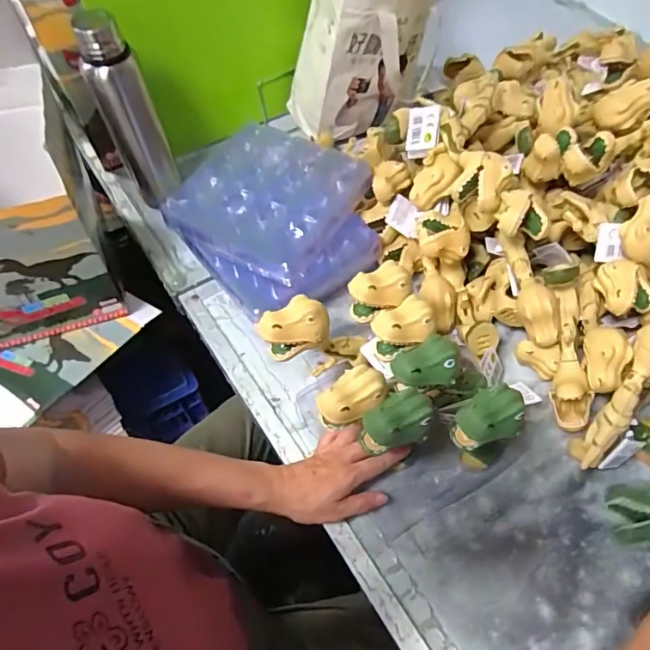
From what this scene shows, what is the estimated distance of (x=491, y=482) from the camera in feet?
1.827

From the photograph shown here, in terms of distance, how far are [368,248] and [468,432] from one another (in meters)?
0.381

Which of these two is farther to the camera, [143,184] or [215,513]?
[143,184]

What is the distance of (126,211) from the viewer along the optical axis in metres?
0.852

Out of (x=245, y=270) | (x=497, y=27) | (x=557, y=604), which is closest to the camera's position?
(x=557, y=604)

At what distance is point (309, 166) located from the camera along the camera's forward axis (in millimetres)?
735

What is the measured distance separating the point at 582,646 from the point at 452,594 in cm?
13.6

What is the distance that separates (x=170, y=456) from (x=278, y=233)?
1.110 feet

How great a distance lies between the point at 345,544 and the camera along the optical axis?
20.70 inches

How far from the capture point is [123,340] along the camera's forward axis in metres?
0.718

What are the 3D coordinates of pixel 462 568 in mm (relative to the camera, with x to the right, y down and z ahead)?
(152, 271, 502)

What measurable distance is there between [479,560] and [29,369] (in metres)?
0.623

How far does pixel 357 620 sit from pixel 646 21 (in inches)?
54.98

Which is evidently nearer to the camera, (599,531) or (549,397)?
(599,531)

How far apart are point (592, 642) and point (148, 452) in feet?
1.597

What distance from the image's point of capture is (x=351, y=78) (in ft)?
2.705

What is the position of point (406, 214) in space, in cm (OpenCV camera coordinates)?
(11.9, -15.2, 71.7)

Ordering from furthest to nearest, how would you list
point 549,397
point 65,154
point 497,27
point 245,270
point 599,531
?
point 497,27
point 65,154
point 245,270
point 549,397
point 599,531

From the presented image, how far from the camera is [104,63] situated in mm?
677

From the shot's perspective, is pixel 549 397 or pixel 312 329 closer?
pixel 312 329

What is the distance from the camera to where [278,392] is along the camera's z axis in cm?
65.7

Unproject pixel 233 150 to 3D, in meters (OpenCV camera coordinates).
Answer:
(-0.132, -0.250, 0.772)

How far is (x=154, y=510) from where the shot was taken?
0.473 meters
